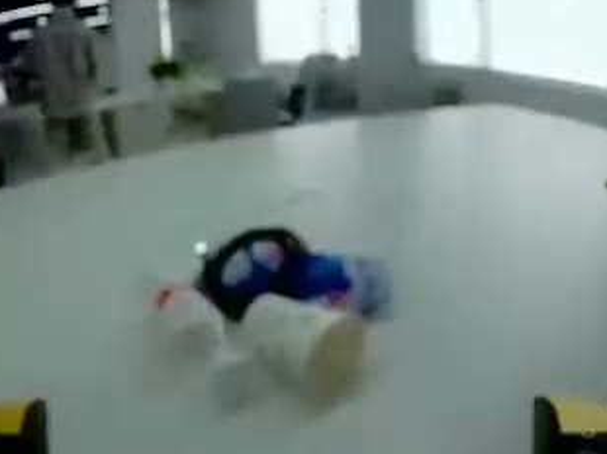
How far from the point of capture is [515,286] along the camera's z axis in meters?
0.440

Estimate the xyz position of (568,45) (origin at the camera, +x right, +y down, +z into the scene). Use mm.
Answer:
(1615, -1091, 1974)

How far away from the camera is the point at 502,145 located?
112.1cm

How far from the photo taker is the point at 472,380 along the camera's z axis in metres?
0.313

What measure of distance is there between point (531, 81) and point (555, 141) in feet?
4.497

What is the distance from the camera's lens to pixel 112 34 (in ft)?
15.852

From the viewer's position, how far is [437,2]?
265.9cm

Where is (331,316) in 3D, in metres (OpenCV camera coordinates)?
(0.022, 0.067, 0.308)

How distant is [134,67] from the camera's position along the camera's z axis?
5.123 metres

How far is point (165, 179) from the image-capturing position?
0.876 metres

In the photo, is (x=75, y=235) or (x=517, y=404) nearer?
(x=517, y=404)

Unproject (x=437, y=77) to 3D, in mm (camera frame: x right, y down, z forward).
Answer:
(1006, -1112, 2857)

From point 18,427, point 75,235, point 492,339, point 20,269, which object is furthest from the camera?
point 75,235

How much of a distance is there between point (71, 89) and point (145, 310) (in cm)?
255.5

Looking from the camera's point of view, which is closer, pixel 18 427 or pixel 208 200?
pixel 18 427

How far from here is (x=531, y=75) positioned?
2.252m

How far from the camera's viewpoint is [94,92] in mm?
2522

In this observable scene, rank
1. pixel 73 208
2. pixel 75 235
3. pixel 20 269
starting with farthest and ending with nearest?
pixel 73 208 > pixel 75 235 > pixel 20 269

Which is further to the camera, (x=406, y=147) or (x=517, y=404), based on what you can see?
(x=406, y=147)

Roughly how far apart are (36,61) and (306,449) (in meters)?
2.864

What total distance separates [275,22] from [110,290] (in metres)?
4.553

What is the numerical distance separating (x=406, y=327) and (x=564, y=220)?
425 millimetres

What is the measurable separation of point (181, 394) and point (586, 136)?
1.671 metres
